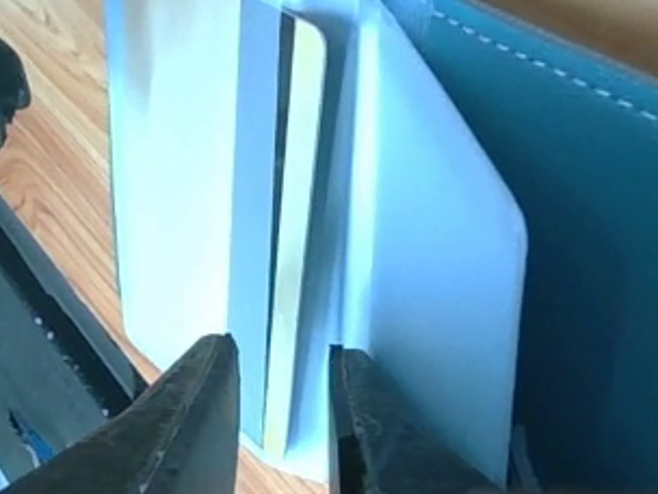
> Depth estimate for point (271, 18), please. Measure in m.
Roughly 0.136 m
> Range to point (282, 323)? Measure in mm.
Roughly 157 mm
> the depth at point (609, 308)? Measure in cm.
Roughly 11.1 cm
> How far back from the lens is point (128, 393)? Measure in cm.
Roughly 28.6 cm
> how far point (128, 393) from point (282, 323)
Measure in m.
Roughly 0.144 m
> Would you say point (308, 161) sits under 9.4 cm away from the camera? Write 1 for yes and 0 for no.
0
